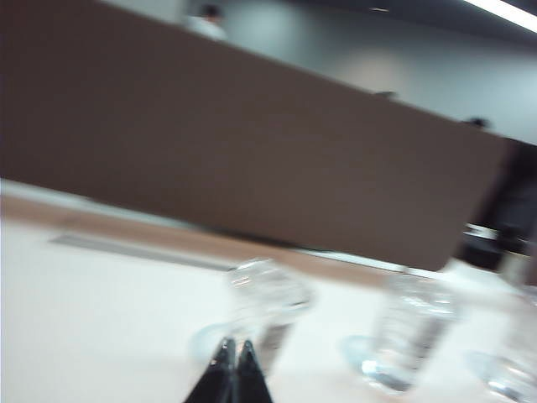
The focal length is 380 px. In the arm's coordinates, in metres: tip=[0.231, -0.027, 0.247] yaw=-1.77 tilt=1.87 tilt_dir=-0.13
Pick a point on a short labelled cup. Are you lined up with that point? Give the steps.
Short labelled cup: pixel (266, 306)
Spot straight below the gripper: below the picture
Offset right in the picture ≈ 0.031 m
Offset up in the picture ≈ 0.272 m
Picture right, in the arm's axes = (cos(yaw), sin(yaw)) = (cos(-1.77), sin(-1.77)) = (-0.198, -0.980)
Picture up, in the arm's axes = (-sin(yaw), cos(yaw)) = (0.980, -0.198)
Move = offset right × picture right + offset up × picture up = 0.031 × (-0.198, -0.980) + 0.272 × (0.980, -0.198) = (0.260, -0.084) m
Goal = tip + move = (0.231, -0.027) + (0.260, -0.084) = (0.491, -0.111) m
Length of the move = √(0.260² + (-0.084)²) = 0.273 m
Lined up (within 0.02 m)? 0.273 ≥ 0.02, so no
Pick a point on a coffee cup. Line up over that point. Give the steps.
Coffee cup: pixel (409, 329)
Spot straight below the gripper: below the picture
Offset right in the picture ≈ 0.203 m
Offset up in the picture ≈ 0.318 m
Picture right, in the arm's axes = (cos(yaw), sin(yaw)) = (cos(-1.77), sin(-1.77)) = (-0.198, -0.980)
Picture up, in the arm's axes = (-sin(yaw), cos(yaw)) = (0.980, -0.198)
Move = offset right × picture right + offset up × picture up = 0.203 × (-0.198, -0.980) + 0.318 × (0.980, -0.198) = (0.271, -0.262) m
Goal = tip + move = (0.231, -0.027) + (0.271, -0.262) = (0.502, -0.289) m
Length of the move = √(0.271² + (-0.262)²) = 0.377 m
Lined up before moving (within 0.02 m)? 0.377 ≥ 0.02, so no
